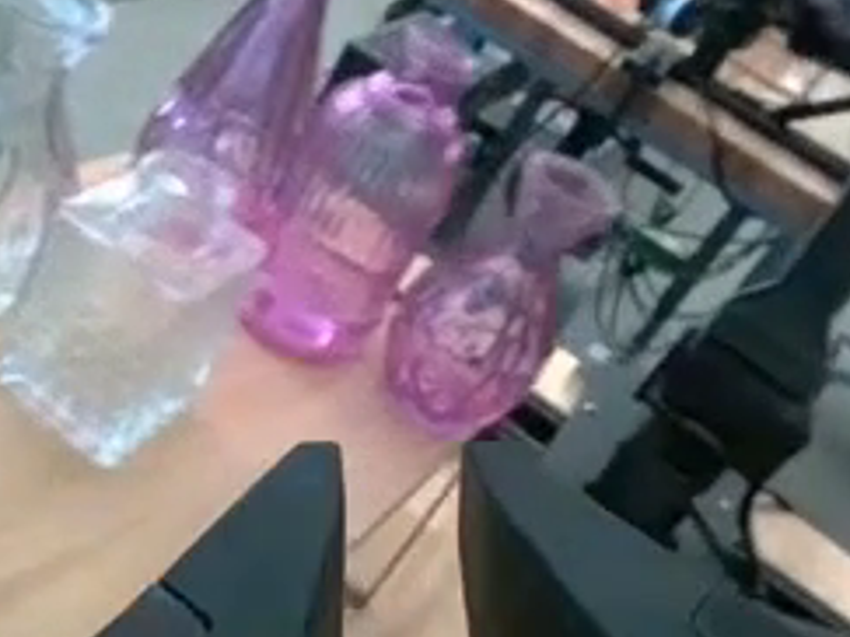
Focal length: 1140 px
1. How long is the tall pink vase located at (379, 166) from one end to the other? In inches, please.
About 4.4 inches.
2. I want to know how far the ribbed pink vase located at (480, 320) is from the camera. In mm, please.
419 millimeters from the camera.
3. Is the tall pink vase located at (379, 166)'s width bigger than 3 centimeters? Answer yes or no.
Yes
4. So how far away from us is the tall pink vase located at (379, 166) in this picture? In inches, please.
Somewhere near 16.0 inches.
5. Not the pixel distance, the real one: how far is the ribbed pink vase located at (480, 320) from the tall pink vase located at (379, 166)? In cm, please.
Somewhere around 6.8 centimeters.
